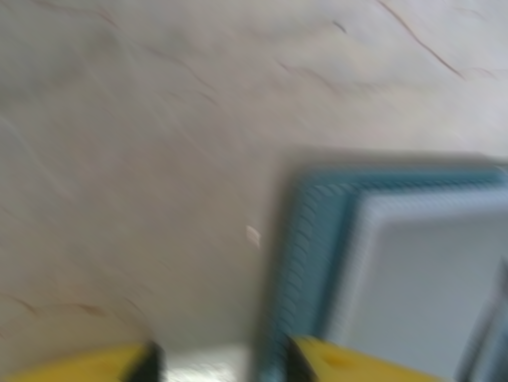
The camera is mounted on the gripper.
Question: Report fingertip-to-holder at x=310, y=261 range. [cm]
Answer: 2.9 cm.

